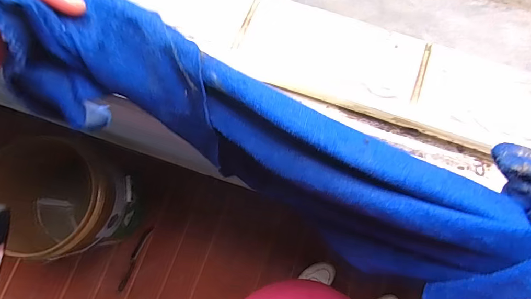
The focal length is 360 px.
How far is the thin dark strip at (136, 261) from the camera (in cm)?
121.9
